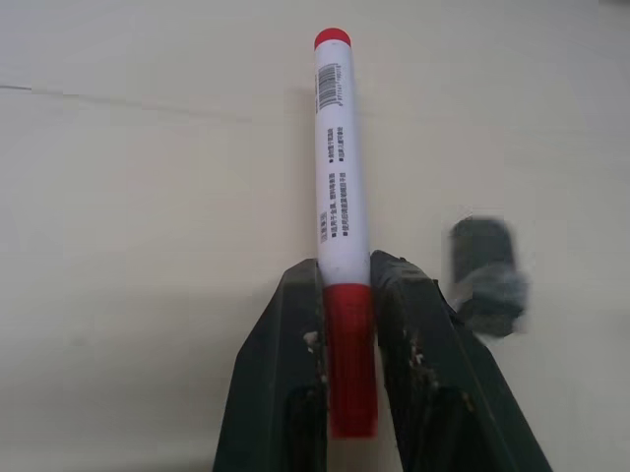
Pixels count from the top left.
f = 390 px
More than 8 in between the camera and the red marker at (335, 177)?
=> No
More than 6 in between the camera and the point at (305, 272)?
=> No
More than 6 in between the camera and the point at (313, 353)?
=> No
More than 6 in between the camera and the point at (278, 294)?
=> No
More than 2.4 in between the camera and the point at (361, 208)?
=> Yes
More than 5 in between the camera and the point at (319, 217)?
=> No
